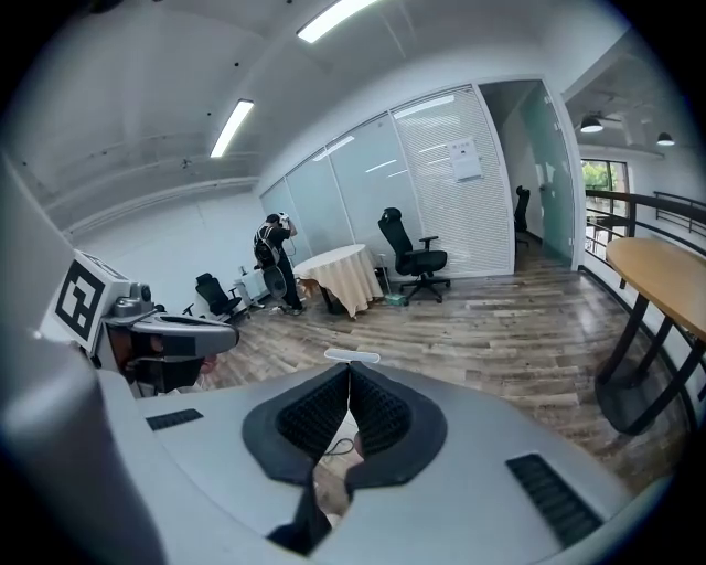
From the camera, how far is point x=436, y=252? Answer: ~184.7 cm.
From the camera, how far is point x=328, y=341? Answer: ~168.7 cm.
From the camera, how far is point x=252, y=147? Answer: ~281.4 cm.
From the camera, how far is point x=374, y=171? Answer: ~204.8 cm.
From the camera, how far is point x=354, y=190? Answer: ~230.7 cm.
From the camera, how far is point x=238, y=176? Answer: ~312.3 cm.
